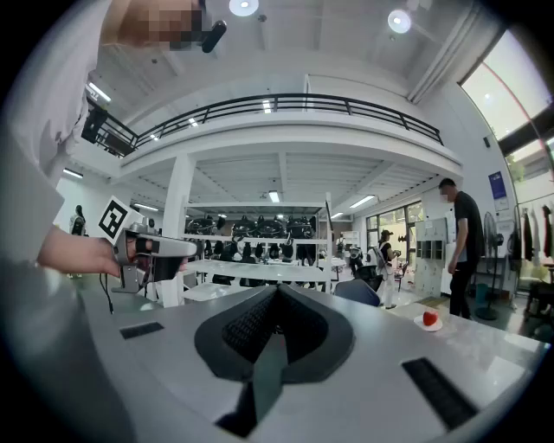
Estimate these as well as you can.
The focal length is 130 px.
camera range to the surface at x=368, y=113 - 5.8 ft
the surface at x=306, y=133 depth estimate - 4.9 ft
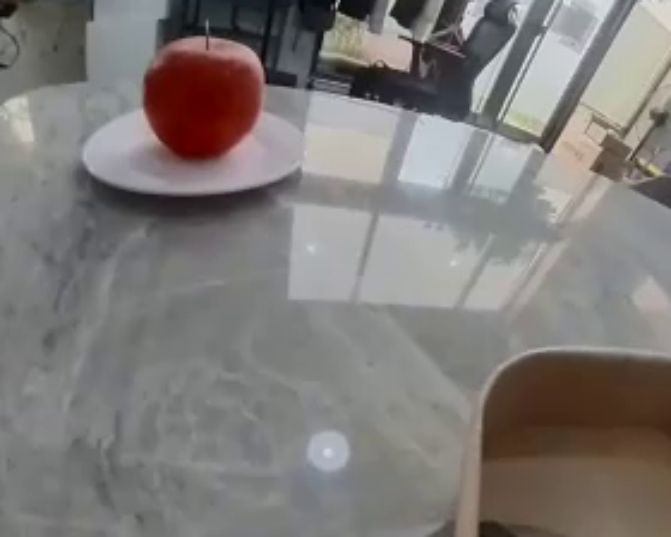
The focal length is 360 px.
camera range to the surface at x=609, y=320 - 0.7 ft
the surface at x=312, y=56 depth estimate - 9.6 ft
